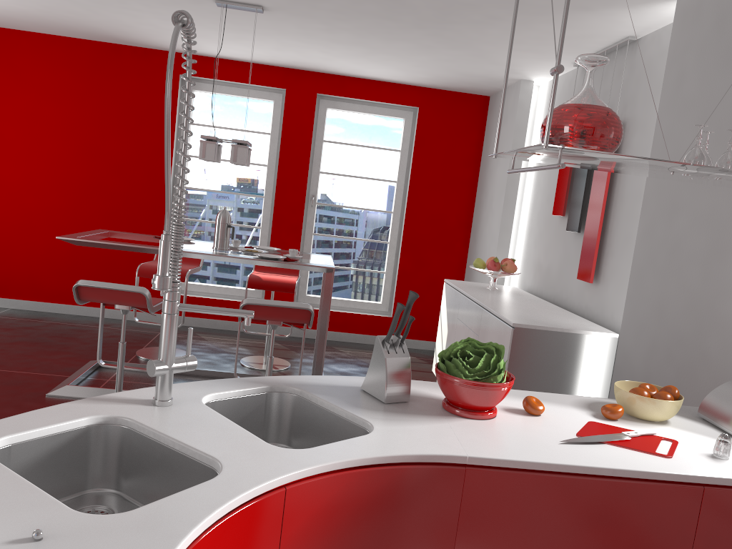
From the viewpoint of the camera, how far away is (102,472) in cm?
148

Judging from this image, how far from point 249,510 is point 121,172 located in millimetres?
5479

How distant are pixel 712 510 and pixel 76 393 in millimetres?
3622

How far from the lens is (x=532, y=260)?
5190 millimetres

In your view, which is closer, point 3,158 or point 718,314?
point 718,314

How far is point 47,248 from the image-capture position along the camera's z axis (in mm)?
6083

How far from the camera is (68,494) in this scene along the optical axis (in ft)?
4.70

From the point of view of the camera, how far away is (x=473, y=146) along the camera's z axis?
6.30m

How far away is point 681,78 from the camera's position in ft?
9.61

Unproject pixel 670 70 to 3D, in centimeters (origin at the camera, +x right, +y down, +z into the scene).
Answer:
(146, -98, 303)

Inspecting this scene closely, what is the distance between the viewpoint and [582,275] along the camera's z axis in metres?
4.09

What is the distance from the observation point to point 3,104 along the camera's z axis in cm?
589

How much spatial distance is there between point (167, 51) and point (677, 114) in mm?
4670

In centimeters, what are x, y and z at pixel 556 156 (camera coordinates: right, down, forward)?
(51, -32, 171)

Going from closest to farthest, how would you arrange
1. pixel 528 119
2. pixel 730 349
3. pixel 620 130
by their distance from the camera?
pixel 620 130 → pixel 730 349 → pixel 528 119

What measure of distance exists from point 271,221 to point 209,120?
1.14 metres

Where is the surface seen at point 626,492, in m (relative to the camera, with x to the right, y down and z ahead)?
(0.63, 0.53, 1.54)

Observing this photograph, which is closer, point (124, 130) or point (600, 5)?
point (600, 5)

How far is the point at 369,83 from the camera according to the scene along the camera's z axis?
6141 millimetres

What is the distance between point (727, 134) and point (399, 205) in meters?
4.03

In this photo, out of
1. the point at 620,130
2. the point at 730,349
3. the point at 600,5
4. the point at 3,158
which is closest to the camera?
the point at 620,130

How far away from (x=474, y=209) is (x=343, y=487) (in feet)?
17.2

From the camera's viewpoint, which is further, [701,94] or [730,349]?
[701,94]
